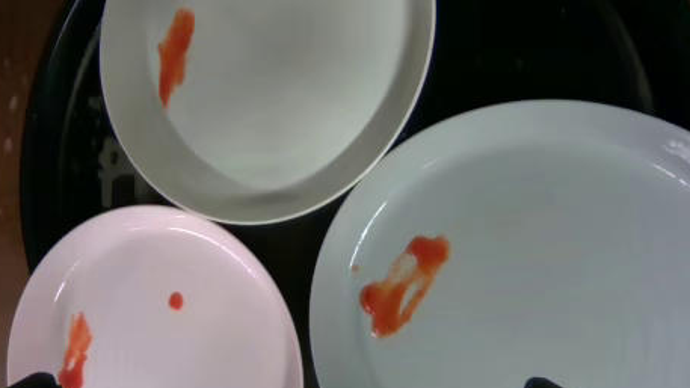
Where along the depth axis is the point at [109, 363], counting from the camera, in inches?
Roughly 11.4 inches from the viewpoint.
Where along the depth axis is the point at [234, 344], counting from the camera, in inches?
Roughly 10.4 inches from the viewpoint.
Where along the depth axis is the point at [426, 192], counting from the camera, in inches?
Roughly 9.2 inches from the viewpoint.
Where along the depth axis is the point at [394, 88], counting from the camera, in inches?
Roughly 9.7 inches from the viewpoint.
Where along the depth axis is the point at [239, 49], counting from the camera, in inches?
Roughly 10.7 inches from the viewpoint.
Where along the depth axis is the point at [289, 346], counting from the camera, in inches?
Roughly 9.8 inches from the viewpoint.
